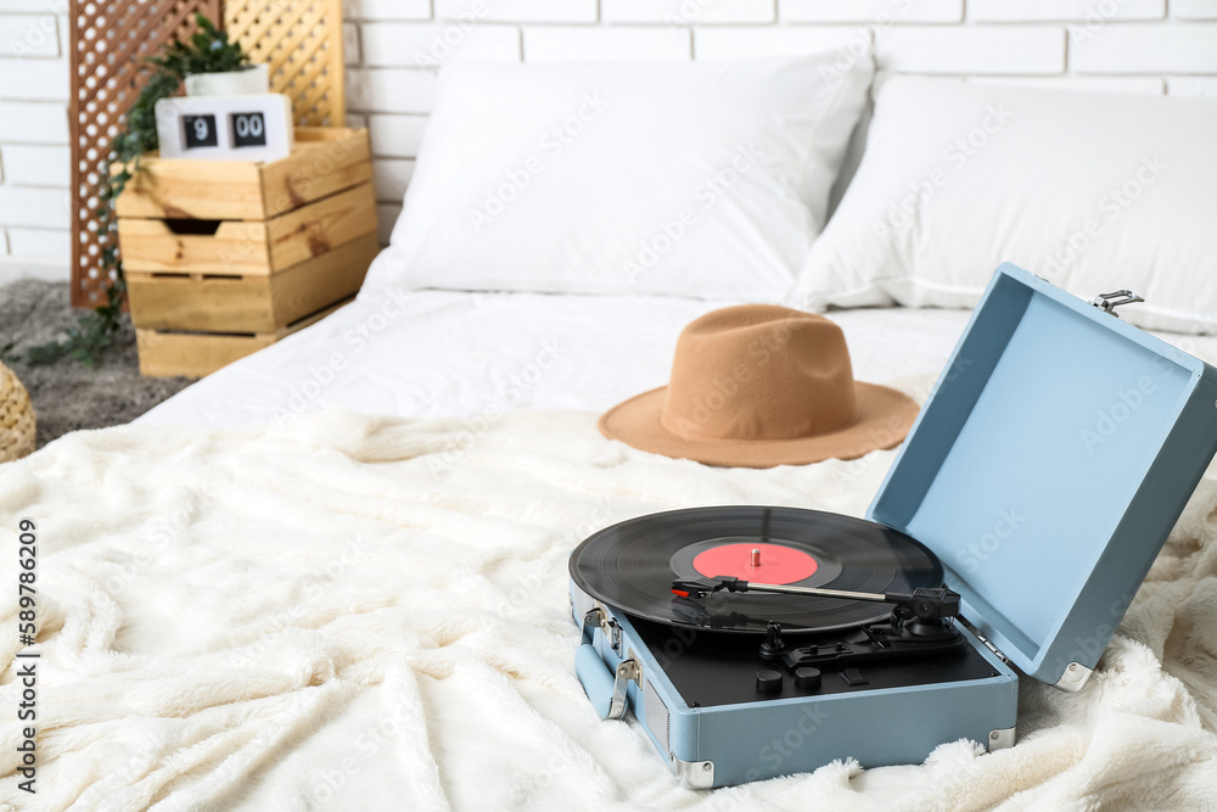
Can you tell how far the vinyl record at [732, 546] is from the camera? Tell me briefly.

Measured from the camera, the vinyl record at [732, 546] is 1464 millimetres away.

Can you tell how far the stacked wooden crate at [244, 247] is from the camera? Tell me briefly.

Measured from the camera, the stacked wooden crate at [244, 247] is 2652 millimetres away.

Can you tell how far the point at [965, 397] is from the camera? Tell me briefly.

Measured from the camera, the point at [965, 397] is 1537 millimetres away.

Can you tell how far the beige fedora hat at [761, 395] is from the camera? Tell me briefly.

Measured from the camera, the beige fedora hat at [761, 395] is 1870 millimetres away.

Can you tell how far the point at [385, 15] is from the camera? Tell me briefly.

Measured from the camera, the point at [385, 15] is 2917 millimetres away.

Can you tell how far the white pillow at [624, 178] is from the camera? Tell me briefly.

Measured from the camera, the white pillow at [624, 178] is 2474 millimetres away.

